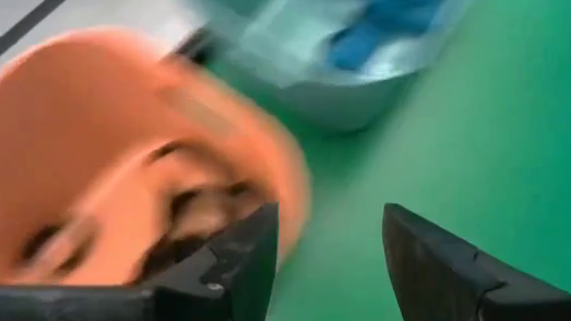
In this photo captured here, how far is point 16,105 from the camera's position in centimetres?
21.5

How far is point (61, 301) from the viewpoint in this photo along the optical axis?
3.5 centimetres

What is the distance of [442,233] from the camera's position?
0.079 m

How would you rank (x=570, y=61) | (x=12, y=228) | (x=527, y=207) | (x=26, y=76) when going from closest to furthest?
(x=26, y=76) → (x=12, y=228) → (x=527, y=207) → (x=570, y=61)

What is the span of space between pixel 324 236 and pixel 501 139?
178 millimetres

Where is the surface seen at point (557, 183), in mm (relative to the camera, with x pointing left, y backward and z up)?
(-228, -284, -20)

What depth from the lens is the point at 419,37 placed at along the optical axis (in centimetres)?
32.7

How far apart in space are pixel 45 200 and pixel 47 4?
64.76 inches

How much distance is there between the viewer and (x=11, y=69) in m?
0.202

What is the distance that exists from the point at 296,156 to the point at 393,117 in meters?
0.094

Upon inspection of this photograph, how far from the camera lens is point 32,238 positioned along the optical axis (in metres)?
0.274

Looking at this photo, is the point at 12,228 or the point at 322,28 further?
the point at 322,28

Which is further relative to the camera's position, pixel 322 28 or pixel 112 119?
pixel 322 28

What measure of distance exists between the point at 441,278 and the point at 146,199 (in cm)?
26.5

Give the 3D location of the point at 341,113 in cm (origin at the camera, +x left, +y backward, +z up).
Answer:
(-4.0, -25.0, 3.4)

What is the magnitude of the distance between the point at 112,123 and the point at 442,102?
0.279 m

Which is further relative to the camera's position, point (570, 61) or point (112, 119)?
point (570, 61)

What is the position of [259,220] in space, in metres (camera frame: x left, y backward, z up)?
(0.006, -0.088, -0.015)

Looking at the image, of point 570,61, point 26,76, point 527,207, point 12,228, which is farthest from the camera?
point 570,61

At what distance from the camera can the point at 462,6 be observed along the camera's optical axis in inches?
13.76

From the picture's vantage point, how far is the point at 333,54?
0.321 m

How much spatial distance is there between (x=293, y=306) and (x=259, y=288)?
205 mm

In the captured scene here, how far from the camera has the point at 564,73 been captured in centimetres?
31.9
